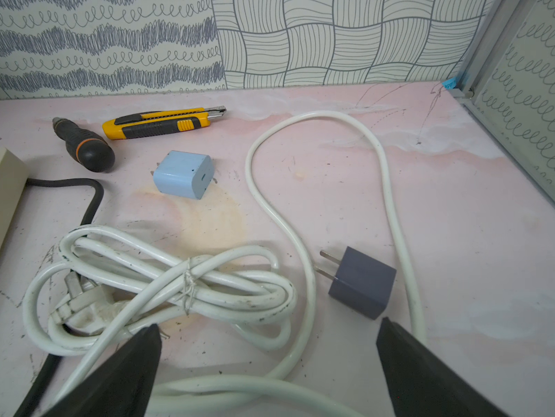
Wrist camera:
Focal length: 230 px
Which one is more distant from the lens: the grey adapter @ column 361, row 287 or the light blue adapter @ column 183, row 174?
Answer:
The light blue adapter is the more distant one.
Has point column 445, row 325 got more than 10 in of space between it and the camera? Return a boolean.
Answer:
False
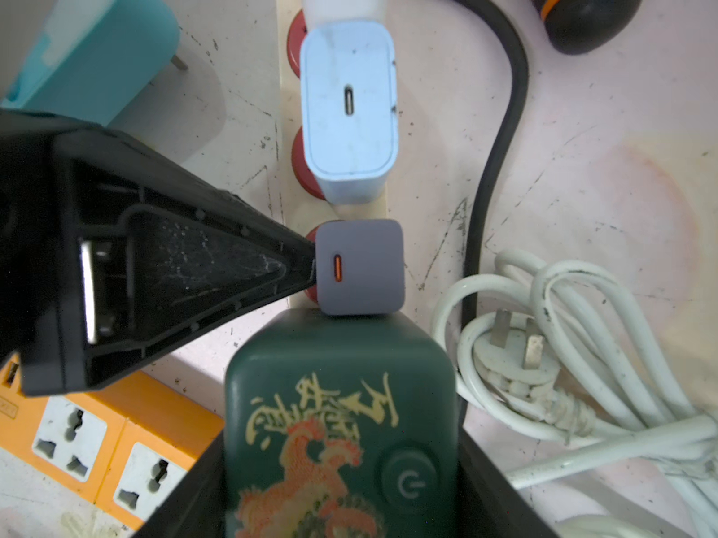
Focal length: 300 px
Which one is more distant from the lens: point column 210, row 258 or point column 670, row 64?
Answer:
Point column 670, row 64 is the more distant one.
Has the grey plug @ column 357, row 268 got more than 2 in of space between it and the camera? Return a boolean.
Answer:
True
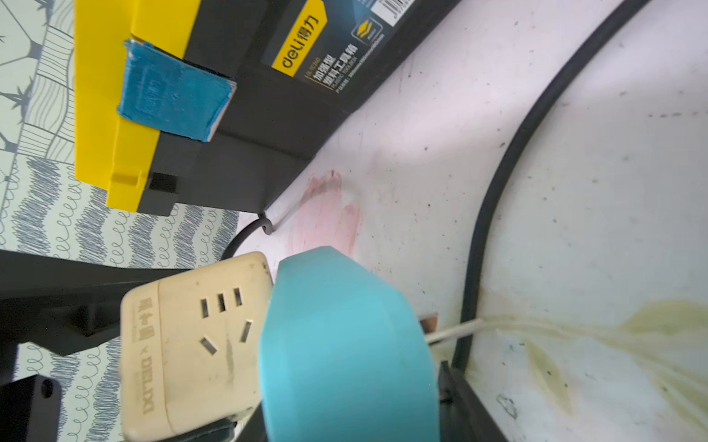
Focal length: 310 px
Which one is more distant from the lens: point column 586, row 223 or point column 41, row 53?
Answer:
Point column 41, row 53 is the more distant one.
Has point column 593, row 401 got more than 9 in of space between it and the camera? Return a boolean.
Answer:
False
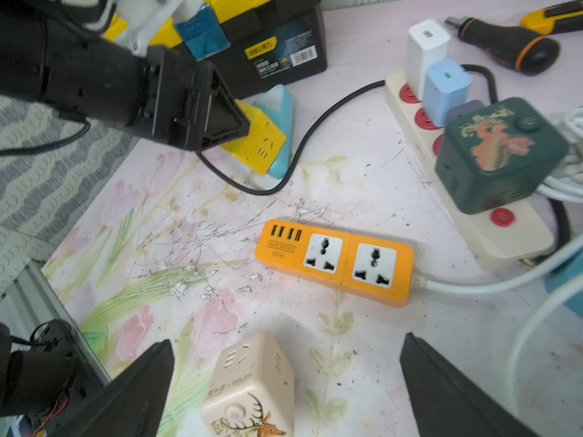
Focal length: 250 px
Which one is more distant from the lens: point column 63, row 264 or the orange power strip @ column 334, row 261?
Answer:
Point column 63, row 264 is the more distant one.
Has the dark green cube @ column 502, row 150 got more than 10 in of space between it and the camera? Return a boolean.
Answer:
False
